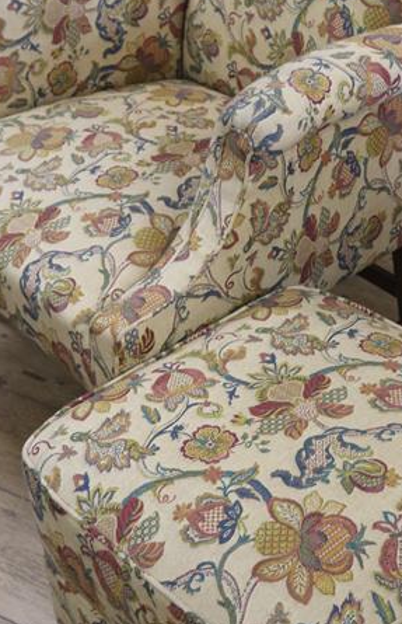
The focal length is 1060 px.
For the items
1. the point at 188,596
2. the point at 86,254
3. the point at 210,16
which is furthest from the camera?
the point at 210,16

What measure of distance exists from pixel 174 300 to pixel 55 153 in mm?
368

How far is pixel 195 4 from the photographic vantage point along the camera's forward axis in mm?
1596

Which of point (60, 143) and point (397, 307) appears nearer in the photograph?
point (60, 143)

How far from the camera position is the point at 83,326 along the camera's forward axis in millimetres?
1218

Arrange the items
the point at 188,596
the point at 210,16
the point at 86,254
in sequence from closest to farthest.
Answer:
the point at 188,596
the point at 86,254
the point at 210,16

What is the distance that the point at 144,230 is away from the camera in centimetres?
129

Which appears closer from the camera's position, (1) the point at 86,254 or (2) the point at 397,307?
(1) the point at 86,254

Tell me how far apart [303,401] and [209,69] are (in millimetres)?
740

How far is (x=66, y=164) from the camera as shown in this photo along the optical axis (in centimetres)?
141

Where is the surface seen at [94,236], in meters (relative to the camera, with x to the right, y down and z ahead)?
(-0.13, -0.09, 1.29)

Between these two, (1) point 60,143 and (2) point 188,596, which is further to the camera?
(1) point 60,143

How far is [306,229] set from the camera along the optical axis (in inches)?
48.3

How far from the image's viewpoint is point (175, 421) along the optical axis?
1036 mm

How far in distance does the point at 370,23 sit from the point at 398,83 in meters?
0.22

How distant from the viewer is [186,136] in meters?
1.47

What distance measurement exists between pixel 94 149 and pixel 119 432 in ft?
1.73

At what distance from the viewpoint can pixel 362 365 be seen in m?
1.09

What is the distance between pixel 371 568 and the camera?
2.95 feet

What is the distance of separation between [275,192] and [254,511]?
0.37 metres

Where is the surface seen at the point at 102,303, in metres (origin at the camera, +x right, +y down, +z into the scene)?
(-0.11, -0.01, 1.22)

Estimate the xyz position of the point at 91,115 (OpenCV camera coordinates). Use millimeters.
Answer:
(-157, -281, 1519)

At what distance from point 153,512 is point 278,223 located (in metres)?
0.38
